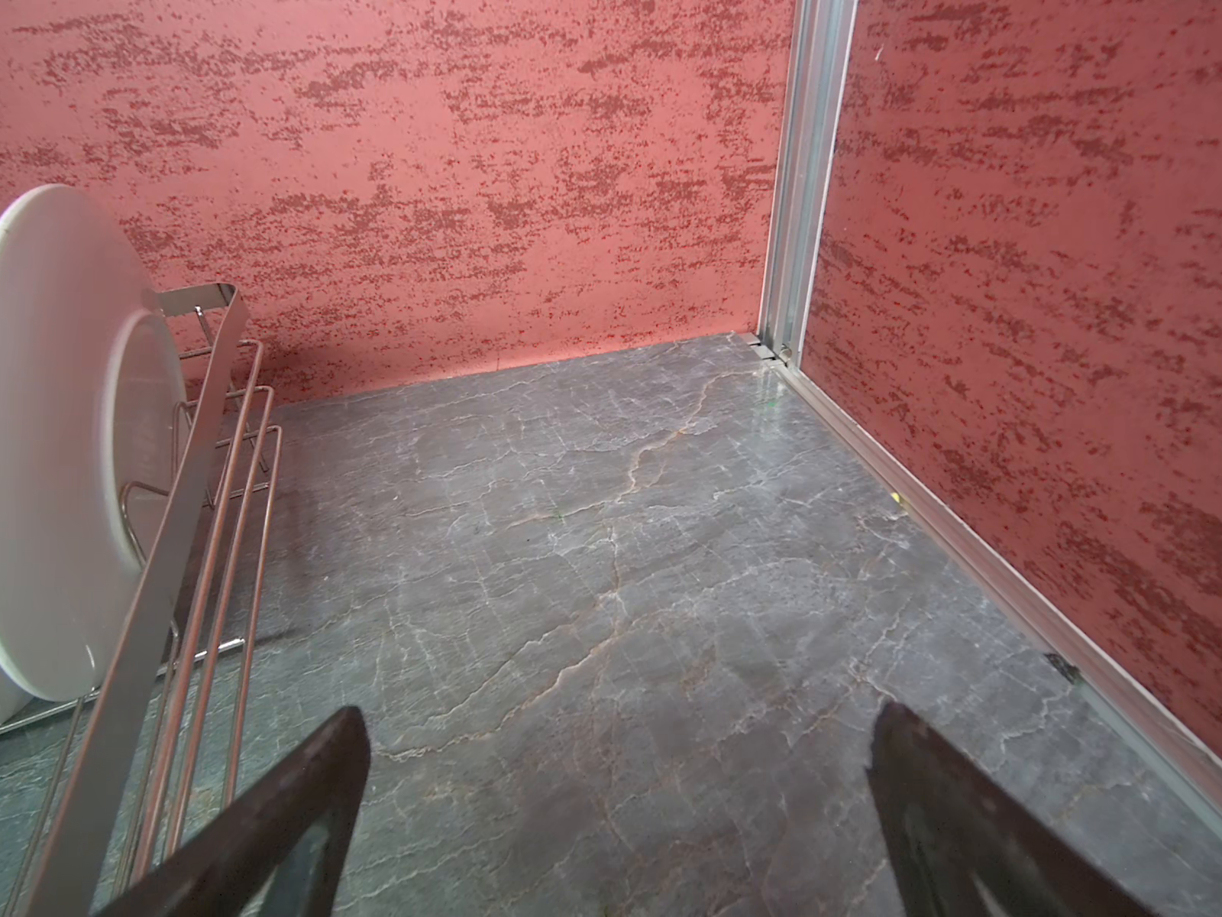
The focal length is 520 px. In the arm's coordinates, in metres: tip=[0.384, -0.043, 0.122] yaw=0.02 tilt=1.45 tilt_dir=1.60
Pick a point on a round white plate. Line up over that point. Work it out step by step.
Round white plate: at (66, 390)
Spot straight below the gripper: below the image
Gap right in the image: about -0.159 m
Gap up in the image: about 0.089 m
Image right, in the arm's axes = (cos(yaw), sin(yaw)) = (cos(0.02), sin(0.02)) = (1.000, 0.020)
Image up, in the arm's axes = (-sin(yaw), cos(yaw)) = (-0.020, 1.000)
Move = gap right * image right + gap up * image up = -0.159 * (1.000, 0.020) + 0.089 * (-0.020, 1.000) = (-0.161, 0.086) m
Target = tip + move = (0.384, -0.043) + (-0.161, 0.086) = (0.223, 0.043) m
Length of the move = sqrt((-0.161)^2 + 0.086^2) = 0.183 m
Lined up already (within 0.02 m)? 0.183 >= 0.02, so no
